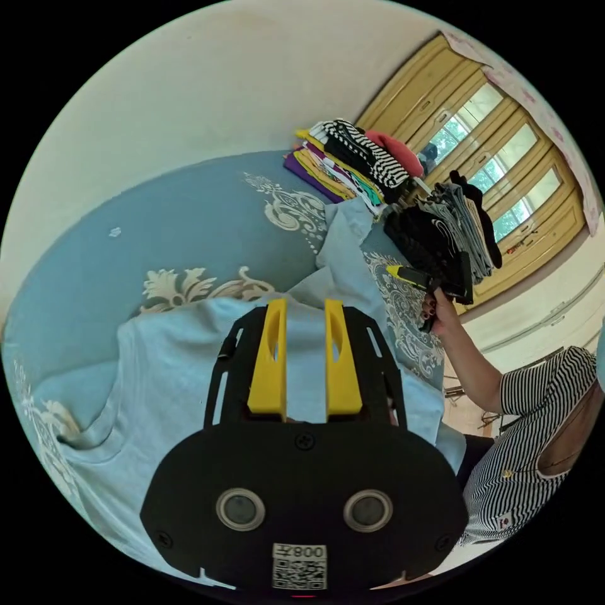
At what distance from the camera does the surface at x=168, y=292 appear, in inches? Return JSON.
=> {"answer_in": 8.0}
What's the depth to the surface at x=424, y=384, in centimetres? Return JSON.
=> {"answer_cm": 33.2}
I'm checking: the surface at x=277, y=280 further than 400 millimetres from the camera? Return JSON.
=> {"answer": false}
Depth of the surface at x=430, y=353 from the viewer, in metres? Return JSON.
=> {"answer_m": 0.410}
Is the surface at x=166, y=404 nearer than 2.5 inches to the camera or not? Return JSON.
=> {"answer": false}
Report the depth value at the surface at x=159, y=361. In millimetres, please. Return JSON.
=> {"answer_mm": 162}
